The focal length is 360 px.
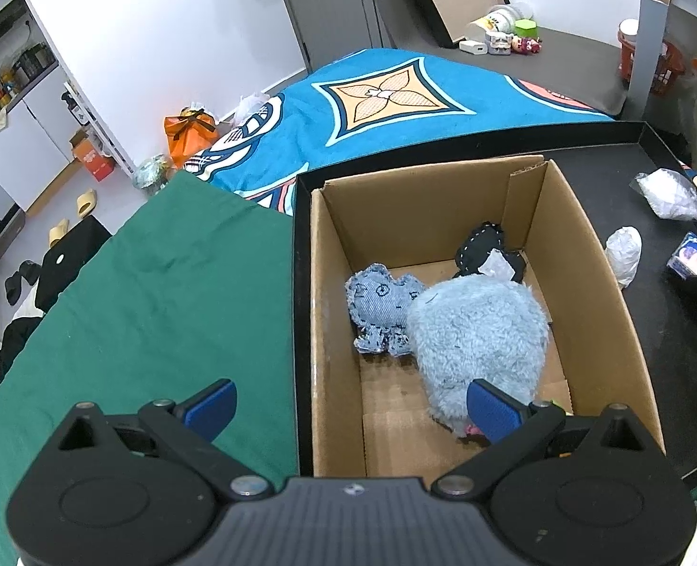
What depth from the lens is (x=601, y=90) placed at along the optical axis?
0.414 meters

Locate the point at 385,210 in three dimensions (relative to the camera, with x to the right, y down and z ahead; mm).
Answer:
(24, -48, 226)

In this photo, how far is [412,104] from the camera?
420 millimetres

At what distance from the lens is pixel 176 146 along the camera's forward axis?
44.12 inches

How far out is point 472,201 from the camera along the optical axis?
0.722ft

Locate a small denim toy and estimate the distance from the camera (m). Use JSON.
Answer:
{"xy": [382, 308], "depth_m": 0.230}

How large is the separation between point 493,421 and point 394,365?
13.6cm

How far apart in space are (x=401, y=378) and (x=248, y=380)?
125 millimetres

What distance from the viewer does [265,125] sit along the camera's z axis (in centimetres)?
47.2

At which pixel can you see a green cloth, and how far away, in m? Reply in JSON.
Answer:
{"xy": [144, 304], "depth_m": 0.348}

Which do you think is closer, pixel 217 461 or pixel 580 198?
pixel 217 461

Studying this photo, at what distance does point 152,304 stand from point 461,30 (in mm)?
745

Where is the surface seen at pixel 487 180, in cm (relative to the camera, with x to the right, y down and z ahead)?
(8.8, -6.6, 20.6)

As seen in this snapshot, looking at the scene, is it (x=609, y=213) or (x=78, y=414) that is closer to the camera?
(x=78, y=414)

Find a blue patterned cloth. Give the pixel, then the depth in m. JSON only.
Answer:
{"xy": [396, 104], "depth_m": 0.426}

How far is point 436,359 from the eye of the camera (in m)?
0.170

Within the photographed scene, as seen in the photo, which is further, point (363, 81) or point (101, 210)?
point (101, 210)

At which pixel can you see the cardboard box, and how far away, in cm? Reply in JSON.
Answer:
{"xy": [590, 275], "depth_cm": 16.0}

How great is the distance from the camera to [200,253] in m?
0.365

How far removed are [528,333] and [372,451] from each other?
12.0 centimetres

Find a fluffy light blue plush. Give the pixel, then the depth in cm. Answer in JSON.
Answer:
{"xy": [477, 337], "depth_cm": 16.3}

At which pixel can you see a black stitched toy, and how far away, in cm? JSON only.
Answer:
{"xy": [481, 247], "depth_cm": 23.1}

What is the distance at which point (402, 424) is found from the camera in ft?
0.694
